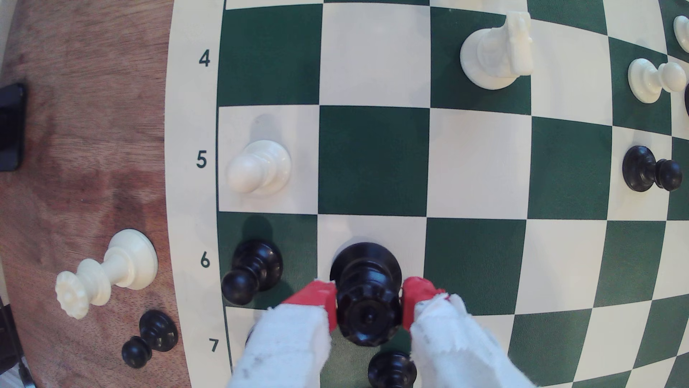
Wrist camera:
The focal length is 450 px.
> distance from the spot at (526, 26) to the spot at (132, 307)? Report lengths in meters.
0.178 m
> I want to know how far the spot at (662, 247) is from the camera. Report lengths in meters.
0.149 m
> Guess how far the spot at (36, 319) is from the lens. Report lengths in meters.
0.165 m
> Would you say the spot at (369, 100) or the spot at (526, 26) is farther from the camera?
the spot at (369, 100)
